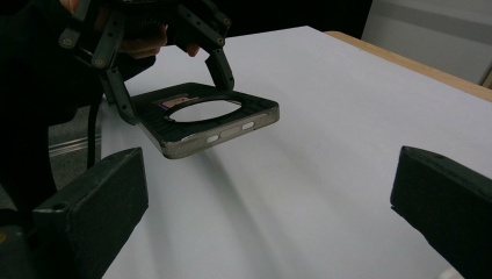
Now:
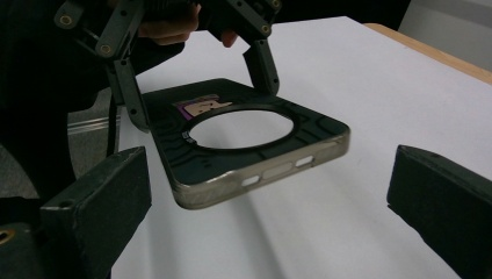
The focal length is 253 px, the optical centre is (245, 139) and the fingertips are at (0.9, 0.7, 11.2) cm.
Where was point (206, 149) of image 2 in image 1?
[182, 123]
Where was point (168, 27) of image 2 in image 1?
[142, 43]
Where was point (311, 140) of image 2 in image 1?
[252, 112]
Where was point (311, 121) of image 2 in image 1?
[254, 102]
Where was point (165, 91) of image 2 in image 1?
[144, 95]
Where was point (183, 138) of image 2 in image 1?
[165, 120]
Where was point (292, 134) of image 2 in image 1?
[240, 110]
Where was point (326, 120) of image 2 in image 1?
[264, 101]
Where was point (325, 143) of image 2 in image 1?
[261, 113]
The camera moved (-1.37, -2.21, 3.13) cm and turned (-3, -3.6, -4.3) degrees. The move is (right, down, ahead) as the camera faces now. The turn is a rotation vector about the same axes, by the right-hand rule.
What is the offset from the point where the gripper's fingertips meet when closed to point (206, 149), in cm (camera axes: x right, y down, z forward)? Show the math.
Same point in image 1: (182, 123)
Lens distortion: small
Without the rotation = (182, 123) rotated by (3, 3.6, 4.3) degrees = (200, 106)
Shift in y = 106 − 149 = -43 px
Pixels from centre = 106 − 139 = -33 px
Depth = (focal length × move down − pixels from centre × move ahead) ÷ shift = (253 × (-2.21) − (-33) × 3.13) ÷ (-43) = (-559.13 − (-103.29)) ÷ (-43) = -455.84 ÷ (-43) = 10.6 cm
Right of the camera = (x − centre x) × depth ÷ focal length = (206 − 245) × 10.6 ÷ 253 = -1.6 cm
Down from the camera = (y − centre y) × depth ÷ focal length = (149 − 139) × 10.6 ÷ 253 = 0.4 cm
Offset = (right, down, depth) − fingertips = (-1.6, 0.4, 10.6) − (0.9, 0.7, 11.2) = (-2.5, -0.3, -0.6) cm
Between the fingers? maybe
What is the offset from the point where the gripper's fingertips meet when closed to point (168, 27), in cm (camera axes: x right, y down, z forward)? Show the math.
Same point in image 1: (142, 43)
Lens distortion: small
Without the rotation = (142, 43) rotated by (3, 3.6, 4.3) degrees = (166, 23)
Shift in y = 23 − 27 = -4 px, too small to triangulate
Depth ≈ 19.7 cm
Right of the camera = (x − centre x) × depth ÷ focal length = (168 − 245) × 19.7 ÷ 253 = -6.0 cm
Down from the camera = (y − centre y) × depth ÷ focal length = (27 − 139) × 19.7 ÷ 253 = -8.7 cm
Offset = (right, down, depth) − fingertips = (-6.0, -8.7, 19.7) − (0.9, 0.7, 11.2) = (-6.9, -9.4, 8.5) cm
Between the fingers? no
